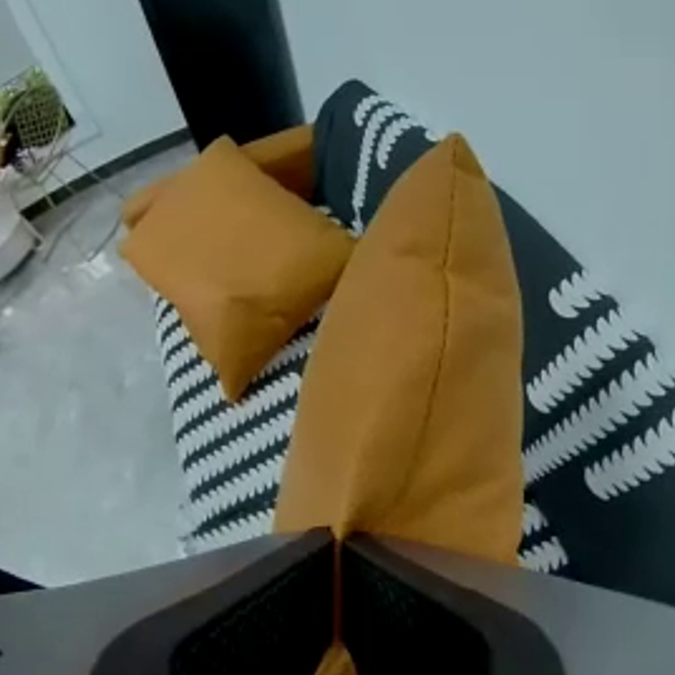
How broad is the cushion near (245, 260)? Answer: Just about 30.3 centimeters.
